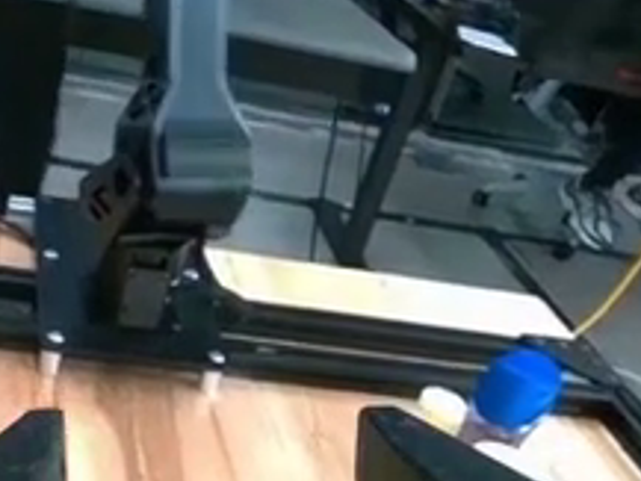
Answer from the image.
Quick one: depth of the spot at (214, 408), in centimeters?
approx. 60.3 cm
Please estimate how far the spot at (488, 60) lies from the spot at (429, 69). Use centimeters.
approx. 22.1 cm
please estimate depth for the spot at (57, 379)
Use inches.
approx. 22.6 in
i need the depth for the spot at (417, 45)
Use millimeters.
approx. 2582 mm
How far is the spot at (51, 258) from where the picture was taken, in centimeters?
approx. 64.3 cm
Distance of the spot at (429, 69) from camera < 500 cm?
yes
